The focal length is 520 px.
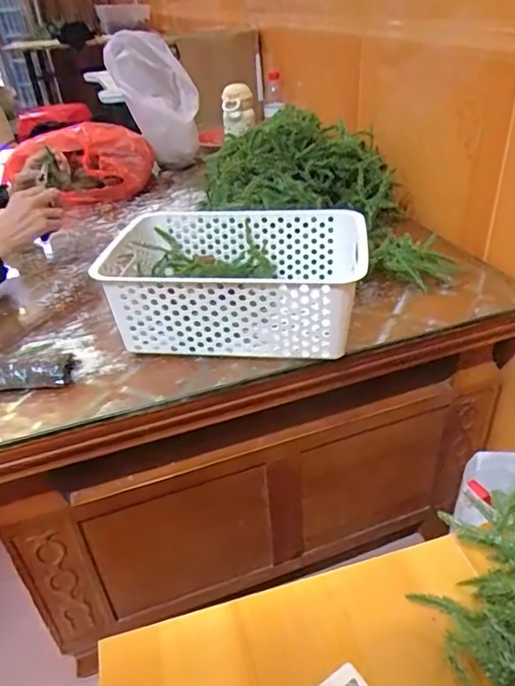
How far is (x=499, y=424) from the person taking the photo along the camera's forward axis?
2.790 ft

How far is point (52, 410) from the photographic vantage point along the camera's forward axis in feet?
1.92

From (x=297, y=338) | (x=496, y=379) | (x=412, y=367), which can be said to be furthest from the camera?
(x=496, y=379)

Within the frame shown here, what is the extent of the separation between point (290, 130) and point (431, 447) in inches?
24.16

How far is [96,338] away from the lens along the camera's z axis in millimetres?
698

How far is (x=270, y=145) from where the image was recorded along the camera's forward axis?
97.4cm

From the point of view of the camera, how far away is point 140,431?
0.60 metres

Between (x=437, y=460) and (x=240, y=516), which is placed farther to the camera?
(x=437, y=460)

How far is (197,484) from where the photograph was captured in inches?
27.71

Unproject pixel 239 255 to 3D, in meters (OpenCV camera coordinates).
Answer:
(-0.027, -0.127, 0.758)

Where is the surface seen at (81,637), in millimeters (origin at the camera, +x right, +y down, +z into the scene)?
(-263, 441, 782)

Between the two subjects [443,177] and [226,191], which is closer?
[443,177]

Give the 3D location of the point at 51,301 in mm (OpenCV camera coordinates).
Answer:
(-322, -65, 816)

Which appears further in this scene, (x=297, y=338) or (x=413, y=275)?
(x=413, y=275)

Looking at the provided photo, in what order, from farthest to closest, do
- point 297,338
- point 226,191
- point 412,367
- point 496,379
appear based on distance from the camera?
1. point 226,191
2. point 496,379
3. point 412,367
4. point 297,338

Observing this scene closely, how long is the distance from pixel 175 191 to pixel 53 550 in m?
0.84

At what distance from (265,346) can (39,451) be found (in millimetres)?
274

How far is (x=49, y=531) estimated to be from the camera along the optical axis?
660 millimetres

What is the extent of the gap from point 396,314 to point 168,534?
0.44 m

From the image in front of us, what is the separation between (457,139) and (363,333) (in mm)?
376

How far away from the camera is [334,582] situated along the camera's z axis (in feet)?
1.40

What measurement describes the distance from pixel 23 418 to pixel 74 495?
142 mm

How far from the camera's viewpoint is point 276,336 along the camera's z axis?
1.971 ft
